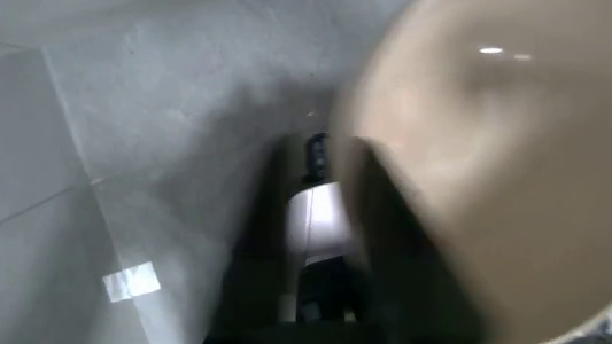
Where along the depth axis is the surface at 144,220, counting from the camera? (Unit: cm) 66.5 centimeters.
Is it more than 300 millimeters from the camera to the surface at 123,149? Yes.
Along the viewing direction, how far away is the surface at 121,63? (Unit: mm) 580 millimeters.
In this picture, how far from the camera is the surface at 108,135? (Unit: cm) 60.9 centimeters.
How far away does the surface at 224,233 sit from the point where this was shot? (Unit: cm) 70.5 centimeters.
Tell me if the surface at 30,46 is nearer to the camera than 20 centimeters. No.
